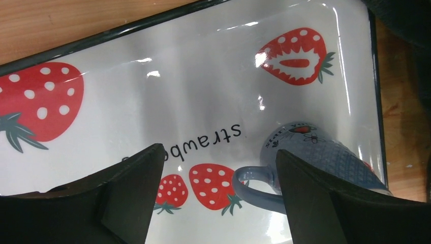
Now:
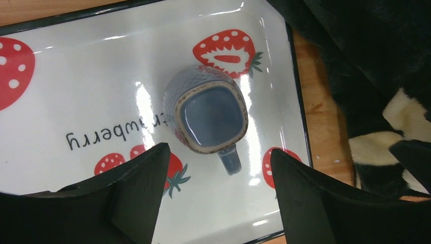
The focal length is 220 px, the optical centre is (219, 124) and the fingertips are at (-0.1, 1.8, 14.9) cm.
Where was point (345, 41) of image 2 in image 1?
out of view
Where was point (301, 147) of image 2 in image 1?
[373, 155]
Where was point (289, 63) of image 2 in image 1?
[368, 62]
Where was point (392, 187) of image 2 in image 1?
out of view
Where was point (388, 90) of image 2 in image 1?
out of view
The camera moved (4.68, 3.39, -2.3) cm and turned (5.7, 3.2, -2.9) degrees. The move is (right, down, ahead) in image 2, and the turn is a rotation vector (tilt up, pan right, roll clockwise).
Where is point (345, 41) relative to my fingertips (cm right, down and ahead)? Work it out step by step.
In image 1: out of view, so can't triangulate
Depth ≈ 14.8 cm
Right of the camera = (x − centre x) × depth / focal length = (345 − 219) × 14.8 / 220 = 8.5 cm
Down from the camera = (y − centre y) × depth / focal length = (41 − 124) × 14.8 / 220 = -5.6 cm
From the fingertips = (right, down, depth) − fingertips = (8.5, -5.6, 14.8) − (-0.1, 1.8, 14.9) = (8.6, -7.4, -0.1) cm
Between the fingers? no
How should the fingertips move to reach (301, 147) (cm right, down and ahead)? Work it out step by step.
In image 1: (373, 155)
Lens distortion: small
With the camera's turn undone = (373, 155) rotated by (-5.7, -3.2, 2.9) degrees = (356, 184)
Shift in x = 356 − 301 = 55 px
Pixels from centre = 356 − 219 = 137 px
Depth = (focal length × move right − pixels from centre × move ahead) / shift = (220 × 4.68 − 137 × (-2.3)) / 55 = (1029.6 − (-315.1)) / 55 = 1344.7 / 55 = 24.4 cm
Right of the camera = (x − centre x) × depth / focal length = (301 − 219) × 24.4 / 220 = 9.1 cm
Down from the camera = (y − centre y) × depth / focal length = (147 − 124) × 24.4 / 220 = 2.6 cm
From the fingertips = (right, down, depth) − fingertips = (9.1, 2.6, 24.4) − (-0.1, 1.8, 14.9) = (9.2, 0.8, 9.5) cm
Between the fingers? no
